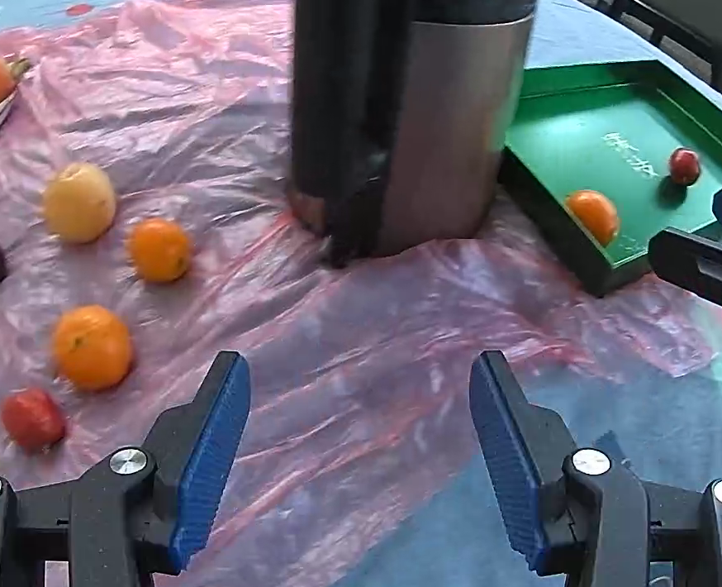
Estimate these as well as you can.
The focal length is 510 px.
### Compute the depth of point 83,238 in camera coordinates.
28.9 cm.

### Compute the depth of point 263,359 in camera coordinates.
25.3 cm.

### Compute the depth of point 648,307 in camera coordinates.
28.7 cm.

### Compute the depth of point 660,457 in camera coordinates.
23.5 cm.

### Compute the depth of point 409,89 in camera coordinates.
22.5 cm.

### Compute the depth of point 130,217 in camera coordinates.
30.8 cm.

